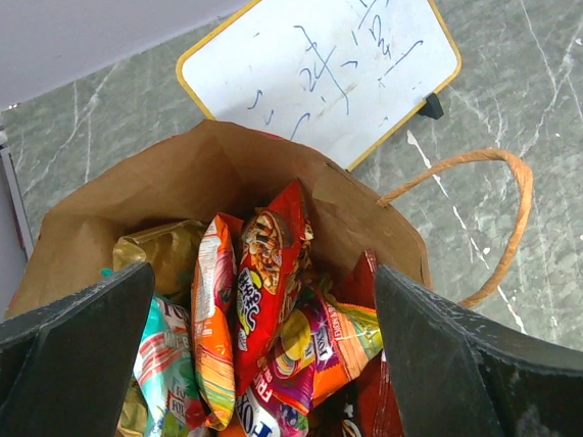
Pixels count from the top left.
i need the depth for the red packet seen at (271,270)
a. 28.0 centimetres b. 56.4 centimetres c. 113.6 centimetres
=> a
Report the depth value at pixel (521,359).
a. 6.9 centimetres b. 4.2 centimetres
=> a
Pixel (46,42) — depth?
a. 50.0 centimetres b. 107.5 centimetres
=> a
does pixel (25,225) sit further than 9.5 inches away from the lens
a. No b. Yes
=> b
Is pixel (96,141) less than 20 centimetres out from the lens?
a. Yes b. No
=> b
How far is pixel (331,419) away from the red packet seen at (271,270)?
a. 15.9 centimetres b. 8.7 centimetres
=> a
